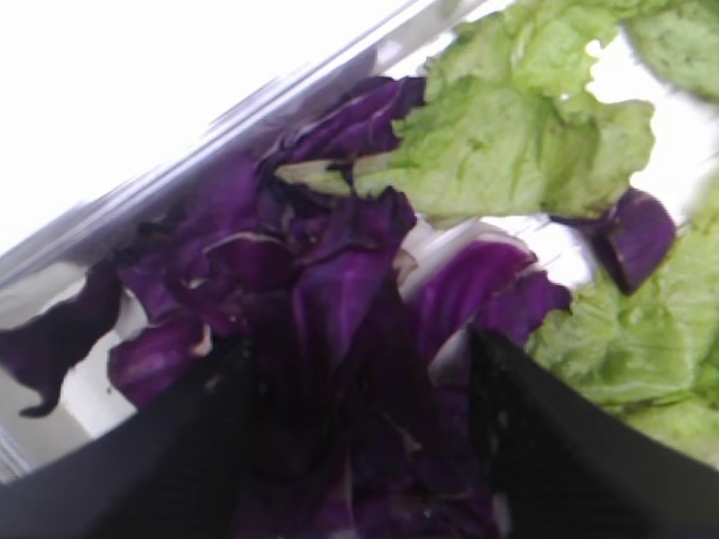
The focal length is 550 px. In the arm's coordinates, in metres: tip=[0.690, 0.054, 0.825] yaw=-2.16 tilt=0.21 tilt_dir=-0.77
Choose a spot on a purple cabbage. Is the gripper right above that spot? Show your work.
Purple cabbage: pixel (338, 271)
Going straight down, the gripper lands at: (365, 370)
Offset right in the image: about -0.006 m
Offset up in the image: about 0.023 m
Image right, in the arm's axes = (cos(yaw), sin(yaw)) = (cos(-2.16), sin(-2.16)) = (-0.556, -0.831)
Image up, in the arm's axes = (-sin(yaw), cos(yaw)) = (0.831, -0.556)
Move = offset right * image right + offset up * image up = -0.006 * (-0.556, -0.831) + 0.023 * (0.831, -0.556) = (0.022, -0.008) m
New position = tip + move = (0.690, 0.054) + (0.022, -0.008) = (0.712, 0.046) m
Distance to move = sqrt(0.022^2 + (-0.008)^2) = 0.023 m
Lined up (within 0.02 m)? 0.023 >= 0.02, so no
